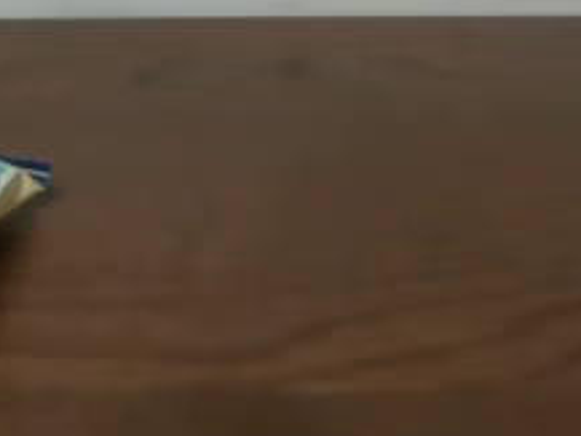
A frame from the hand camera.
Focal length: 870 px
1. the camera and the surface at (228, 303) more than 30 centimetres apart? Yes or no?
Yes
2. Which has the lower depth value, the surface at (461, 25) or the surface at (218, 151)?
The surface at (218, 151)
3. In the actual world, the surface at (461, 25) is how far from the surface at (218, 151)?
~24 centimetres
